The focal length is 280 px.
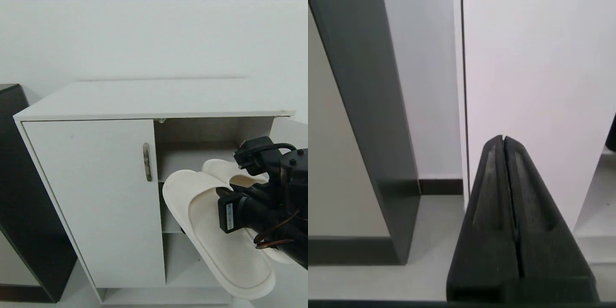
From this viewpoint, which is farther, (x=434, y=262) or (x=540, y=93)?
(x=434, y=262)

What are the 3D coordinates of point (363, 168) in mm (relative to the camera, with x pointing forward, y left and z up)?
(542, 181, -28)

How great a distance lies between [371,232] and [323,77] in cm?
39.3

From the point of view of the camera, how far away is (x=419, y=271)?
0.789 meters

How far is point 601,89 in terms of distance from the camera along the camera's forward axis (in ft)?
1.377

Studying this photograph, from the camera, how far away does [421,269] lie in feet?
2.611

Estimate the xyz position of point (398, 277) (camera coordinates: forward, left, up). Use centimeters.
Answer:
(77.8, 17.2, -33.6)

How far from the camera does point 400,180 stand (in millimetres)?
746

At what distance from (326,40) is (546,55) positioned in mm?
299

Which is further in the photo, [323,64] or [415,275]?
[415,275]

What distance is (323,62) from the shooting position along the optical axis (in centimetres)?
40.8

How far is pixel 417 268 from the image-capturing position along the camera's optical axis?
799 millimetres

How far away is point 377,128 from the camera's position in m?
0.588

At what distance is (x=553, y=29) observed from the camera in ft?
1.199

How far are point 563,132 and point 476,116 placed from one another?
5.93 inches

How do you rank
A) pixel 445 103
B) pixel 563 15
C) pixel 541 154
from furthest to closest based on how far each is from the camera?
pixel 445 103 → pixel 541 154 → pixel 563 15

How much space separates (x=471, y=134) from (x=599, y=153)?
23.8cm

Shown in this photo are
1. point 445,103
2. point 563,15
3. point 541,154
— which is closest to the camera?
point 563,15

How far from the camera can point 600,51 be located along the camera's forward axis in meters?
0.382

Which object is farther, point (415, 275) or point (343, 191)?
point (415, 275)

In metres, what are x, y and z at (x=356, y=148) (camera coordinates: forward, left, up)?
(0.507, 0.183, 0.009)

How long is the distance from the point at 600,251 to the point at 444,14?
28.76 inches

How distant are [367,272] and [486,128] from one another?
57.6cm
